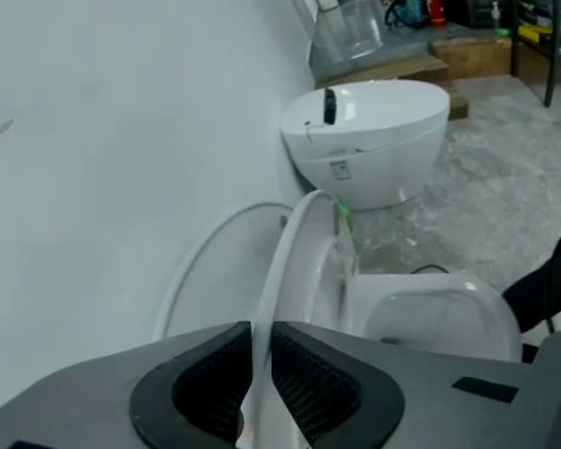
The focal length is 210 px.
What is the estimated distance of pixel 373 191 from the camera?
2.901ft

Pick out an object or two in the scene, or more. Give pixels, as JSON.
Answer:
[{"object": "bowl", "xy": [438, 316]}, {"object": "lid", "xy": [202, 275]}, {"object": "white toilet seat", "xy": [302, 261]}]

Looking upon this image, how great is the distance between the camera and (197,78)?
0.441 m

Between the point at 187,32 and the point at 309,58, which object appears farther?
the point at 309,58

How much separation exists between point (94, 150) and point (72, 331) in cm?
27.7

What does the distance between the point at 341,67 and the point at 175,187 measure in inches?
68.77

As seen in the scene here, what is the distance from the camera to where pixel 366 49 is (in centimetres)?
131.2

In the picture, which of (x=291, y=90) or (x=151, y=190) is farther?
(x=291, y=90)

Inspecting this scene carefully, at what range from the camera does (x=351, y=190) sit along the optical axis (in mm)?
882

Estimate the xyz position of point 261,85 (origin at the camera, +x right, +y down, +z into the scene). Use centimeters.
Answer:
(-6.5, -55.0, 73.0)

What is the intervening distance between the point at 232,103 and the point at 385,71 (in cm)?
128.7

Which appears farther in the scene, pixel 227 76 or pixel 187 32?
pixel 227 76

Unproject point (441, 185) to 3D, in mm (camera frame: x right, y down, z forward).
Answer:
(802, -191, 914)

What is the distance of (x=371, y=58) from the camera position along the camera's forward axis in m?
1.278

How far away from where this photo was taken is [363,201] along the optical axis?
0.944 m

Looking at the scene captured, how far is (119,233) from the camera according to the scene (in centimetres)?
27.8

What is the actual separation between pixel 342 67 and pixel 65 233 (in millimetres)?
1949

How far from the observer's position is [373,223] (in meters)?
0.985
